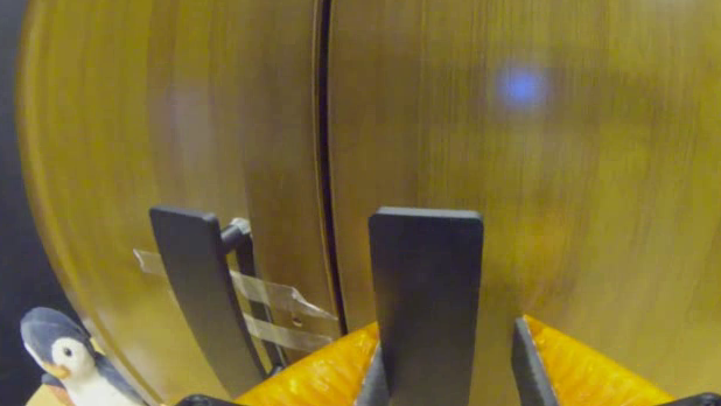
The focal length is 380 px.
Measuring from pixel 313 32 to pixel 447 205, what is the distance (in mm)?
72

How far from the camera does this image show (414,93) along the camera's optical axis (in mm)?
98

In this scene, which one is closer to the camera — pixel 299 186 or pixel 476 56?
pixel 476 56

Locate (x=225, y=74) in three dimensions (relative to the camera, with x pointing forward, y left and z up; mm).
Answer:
(111, 47, 46)

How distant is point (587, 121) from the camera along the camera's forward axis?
0.283 ft

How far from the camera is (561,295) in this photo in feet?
0.36

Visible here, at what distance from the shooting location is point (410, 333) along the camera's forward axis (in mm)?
103

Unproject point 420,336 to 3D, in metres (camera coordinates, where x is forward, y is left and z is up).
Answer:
(0.102, -0.016, -0.045)

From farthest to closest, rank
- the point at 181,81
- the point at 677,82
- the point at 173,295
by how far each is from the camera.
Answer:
the point at 173,295
the point at 181,81
the point at 677,82

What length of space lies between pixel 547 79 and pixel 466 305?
0.07 meters

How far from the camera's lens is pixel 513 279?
11.2cm

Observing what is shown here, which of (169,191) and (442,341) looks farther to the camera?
(169,191)

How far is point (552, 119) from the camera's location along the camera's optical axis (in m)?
0.09

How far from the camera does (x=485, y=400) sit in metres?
0.14

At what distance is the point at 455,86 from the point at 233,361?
0.13 meters

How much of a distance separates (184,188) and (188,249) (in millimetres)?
38

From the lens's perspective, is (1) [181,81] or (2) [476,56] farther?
(1) [181,81]

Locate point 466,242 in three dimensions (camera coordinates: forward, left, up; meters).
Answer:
(0.087, -0.025, -0.011)

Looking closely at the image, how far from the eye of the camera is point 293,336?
14.9 cm

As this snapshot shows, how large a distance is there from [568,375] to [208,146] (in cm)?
14.2

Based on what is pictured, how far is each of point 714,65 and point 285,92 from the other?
135 millimetres

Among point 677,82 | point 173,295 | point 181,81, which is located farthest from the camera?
point 173,295

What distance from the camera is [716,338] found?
0.10 metres
